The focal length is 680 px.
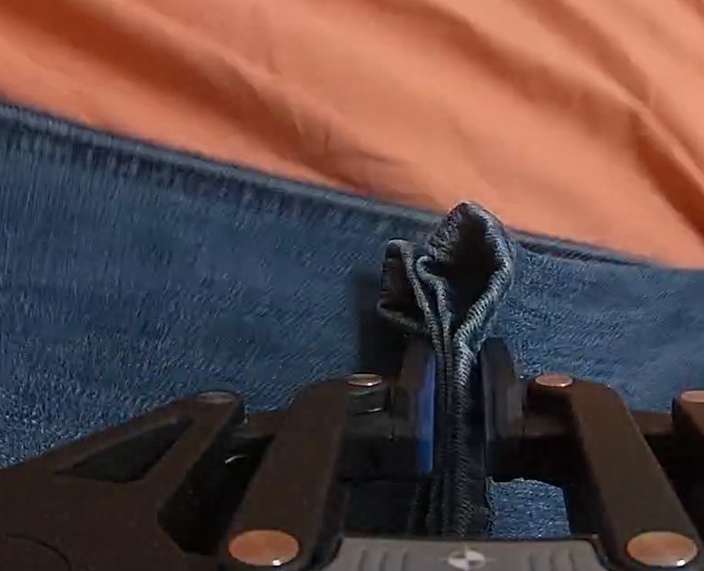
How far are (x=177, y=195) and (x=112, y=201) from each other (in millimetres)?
17

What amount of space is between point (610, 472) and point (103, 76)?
0.171 m

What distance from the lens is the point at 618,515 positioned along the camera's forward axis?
67mm

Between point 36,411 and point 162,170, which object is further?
point 162,170

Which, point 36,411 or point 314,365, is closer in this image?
point 36,411

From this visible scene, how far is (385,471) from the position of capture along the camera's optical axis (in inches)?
4.07

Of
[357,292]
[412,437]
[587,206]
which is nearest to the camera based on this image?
[412,437]

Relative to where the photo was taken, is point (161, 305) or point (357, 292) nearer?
point (161, 305)

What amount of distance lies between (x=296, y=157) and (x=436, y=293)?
0.078 meters

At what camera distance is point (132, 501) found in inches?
2.83

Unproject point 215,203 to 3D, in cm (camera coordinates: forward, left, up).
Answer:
(16.5, 3.4, 2.0)

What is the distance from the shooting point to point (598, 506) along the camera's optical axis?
72 millimetres

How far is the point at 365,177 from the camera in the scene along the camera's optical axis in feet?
0.665

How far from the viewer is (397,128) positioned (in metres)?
0.215

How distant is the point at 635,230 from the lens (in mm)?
241

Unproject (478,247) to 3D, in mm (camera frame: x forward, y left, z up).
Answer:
(149, -28, 8)

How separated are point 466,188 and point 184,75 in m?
0.096

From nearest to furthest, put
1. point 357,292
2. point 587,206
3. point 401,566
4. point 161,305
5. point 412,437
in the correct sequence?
point 401,566
point 412,437
point 161,305
point 357,292
point 587,206

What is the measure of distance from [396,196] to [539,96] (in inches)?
4.12

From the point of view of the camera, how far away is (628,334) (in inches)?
7.73

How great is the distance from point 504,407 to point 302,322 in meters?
0.061

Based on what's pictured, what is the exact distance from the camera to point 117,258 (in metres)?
0.145

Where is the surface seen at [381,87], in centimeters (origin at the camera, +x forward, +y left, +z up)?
(22.4, -0.9, 6.8)
